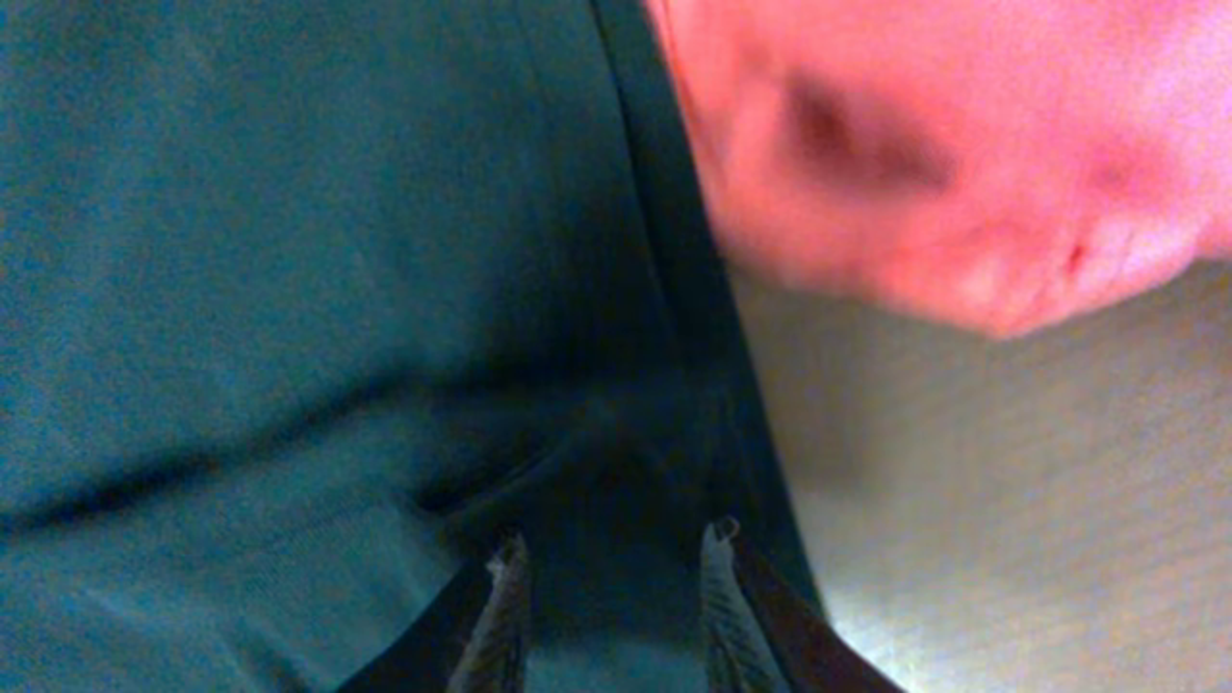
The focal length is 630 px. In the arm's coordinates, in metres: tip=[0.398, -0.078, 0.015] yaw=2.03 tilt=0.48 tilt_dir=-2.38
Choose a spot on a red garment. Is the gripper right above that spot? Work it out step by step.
Red garment: pixel (965, 151)
Going straight down, the gripper lands at: (630, 530)
Gap right in the picture ≈ 0.054 m
Gap up in the picture ≈ 0.064 m
Picture right, in the arm's axes = (cos(yaw), sin(yaw)) = (cos(2.03), sin(2.03)) = (-0.443, 0.896)
Picture up, in the arm's axes = (-sin(yaw), cos(yaw)) = (-0.896, -0.443)
Move = gap right * picture right + gap up * picture up = 0.054 * (-0.443, 0.896) + 0.064 * (-0.896, -0.443) = (-0.081, 0.020) m
New position = tip + move = (0.398, -0.078) + (-0.081, 0.020) = (0.317, -0.058) m
Distance to move = sqrt((-0.081)^2 + 0.020^2) = 0.083 m
Lined up (within 0.02 m)? 0.083 >= 0.02, so no
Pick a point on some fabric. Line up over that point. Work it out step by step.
Fabric: pixel (374, 345)
Going straight down, the gripper lands at: (630, 530)
Gap right in the picture ≈ -0.053 m
Gap up in the picture ≈ 0.035 m
Picture right, in the arm's axes = (cos(yaw), sin(yaw)) = (cos(2.03), sin(2.03)) = (-0.443, 0.896)
Picture up, in the arm's axes = (-sin(yaw), cos(yaw)) = (-0.896, -0.443)
Move = gap right * picture right + gap up * picture up = -0.053 * (-0.443, 0.896) + 0.035 * (-0.896, -0.443) = (-0.008, -0.063) m
New position = tip + move = (0.398, -0.078) + (-0.008, -0.063) = (0.390, -0.141) m
Distance to move = sqrt((-0.008)^2 + (-0.063)^2) = 0.064 m
Already lined up (within 0.02 m)? 0.064 >= 0.02, so no
